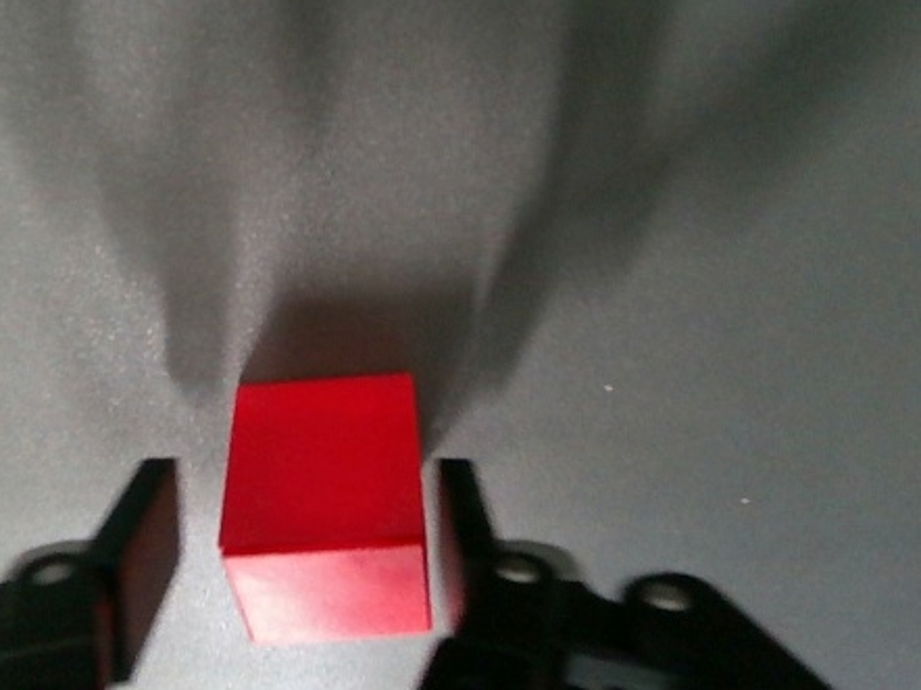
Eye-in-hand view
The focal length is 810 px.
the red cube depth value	5 in.
